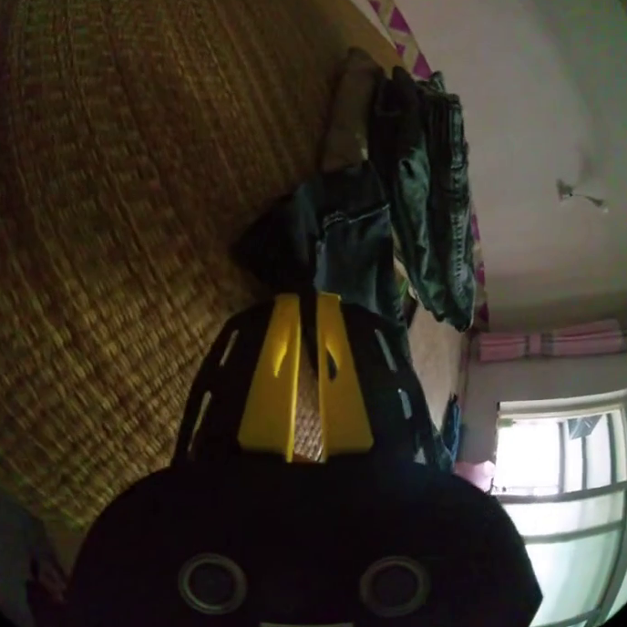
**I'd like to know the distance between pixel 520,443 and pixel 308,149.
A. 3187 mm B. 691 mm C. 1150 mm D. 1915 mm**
A

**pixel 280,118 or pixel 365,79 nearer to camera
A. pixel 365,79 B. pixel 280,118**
B

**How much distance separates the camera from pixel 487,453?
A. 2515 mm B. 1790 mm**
B

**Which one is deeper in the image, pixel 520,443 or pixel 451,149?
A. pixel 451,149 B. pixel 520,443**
B

